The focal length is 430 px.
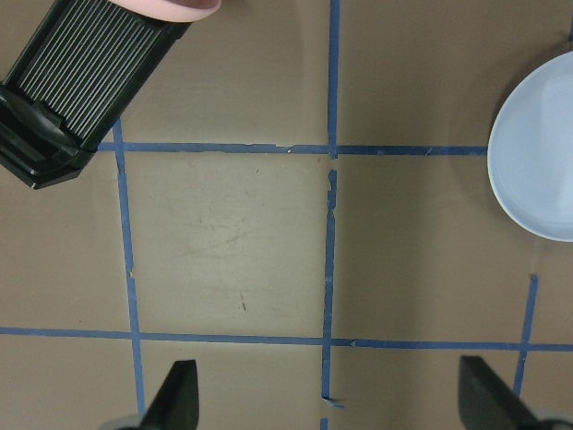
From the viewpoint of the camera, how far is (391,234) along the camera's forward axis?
0.491m

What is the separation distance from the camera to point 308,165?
1.561ft

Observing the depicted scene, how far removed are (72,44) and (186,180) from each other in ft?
0.585

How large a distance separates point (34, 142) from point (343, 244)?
0.349 m

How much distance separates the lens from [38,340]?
54.9cm

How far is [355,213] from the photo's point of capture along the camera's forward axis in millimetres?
487

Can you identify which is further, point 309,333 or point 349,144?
point 309,333

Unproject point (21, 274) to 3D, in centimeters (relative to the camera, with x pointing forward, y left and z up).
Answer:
(52.6, 32.4, -7.3)

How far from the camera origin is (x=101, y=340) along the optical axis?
1.785 feet

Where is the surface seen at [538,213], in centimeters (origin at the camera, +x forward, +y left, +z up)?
(46.7, -27.7, 0.2)

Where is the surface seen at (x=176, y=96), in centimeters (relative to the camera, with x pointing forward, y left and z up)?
(46.3, 11.8, 12.8)

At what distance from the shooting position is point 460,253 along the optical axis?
19.39 inches

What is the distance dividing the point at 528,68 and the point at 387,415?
44.3 centimetres

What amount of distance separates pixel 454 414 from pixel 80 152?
55.1 cm

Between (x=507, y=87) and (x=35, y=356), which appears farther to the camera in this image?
(x=35, y=356)

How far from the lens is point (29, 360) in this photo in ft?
1.827

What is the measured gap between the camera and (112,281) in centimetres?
52.3

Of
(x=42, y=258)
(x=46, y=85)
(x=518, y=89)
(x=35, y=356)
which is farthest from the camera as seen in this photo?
(x=35, y=356)

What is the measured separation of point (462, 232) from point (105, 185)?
412 mm

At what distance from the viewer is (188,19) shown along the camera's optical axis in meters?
0.336

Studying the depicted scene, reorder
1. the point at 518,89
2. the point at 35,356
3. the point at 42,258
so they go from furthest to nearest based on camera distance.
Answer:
the point at 35,356 → the point at 42,258 → the point at 518,89

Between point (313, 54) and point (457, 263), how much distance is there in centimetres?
28.5

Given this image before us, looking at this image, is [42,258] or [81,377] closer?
[42,258]
